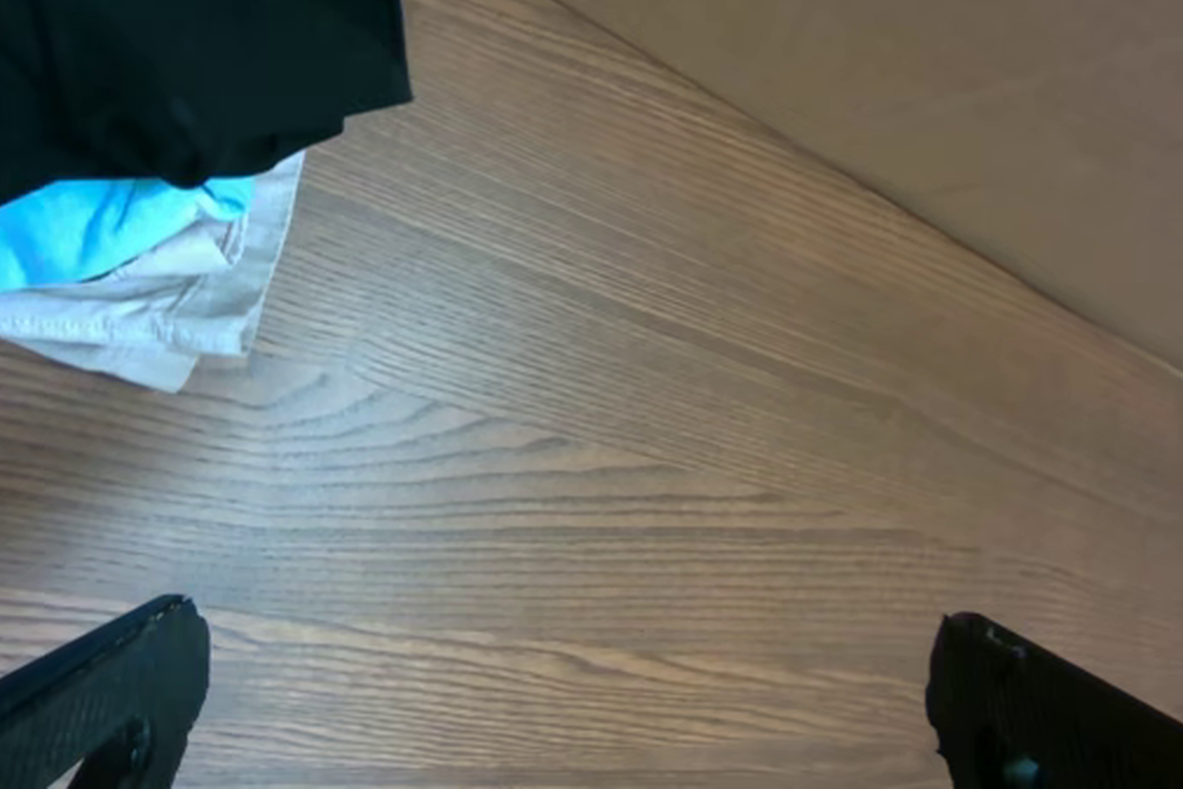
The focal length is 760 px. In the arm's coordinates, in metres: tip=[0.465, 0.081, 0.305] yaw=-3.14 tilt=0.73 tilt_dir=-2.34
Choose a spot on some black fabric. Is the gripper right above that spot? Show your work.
Black fabric: at (36, 64)
Going straight down, the gripper lands at: (217, 463)
Offset right in the picture ≈ -0.067 m
Offset up in the picture ≈ 0.115 m
Picture right, in the arm's axes = (cos(yaw), sin(yaw)) = (cos(-3.14), sin(-3.14)) = (-1.000, -0.002)
Picture up, in the arm's axes = (-sin(yaw), cos(yaw)) = (0.002, -1.000)
Move = offset right · picture right + offset up · picture up = -0.067 · (-1.000, -0.002) + 0.115 · (0.002, -1.000) = (0.067, -0.115) m
Goal = tip + move = (0.465, 0.081) + (0.067, -0.115) = (0.532, -0.034) m
Distance to move = √(0.067² + (-0.115)²) = 0.133 m
Lined up (within 0.02 m)? 0.133 ≥ 0.02, so no
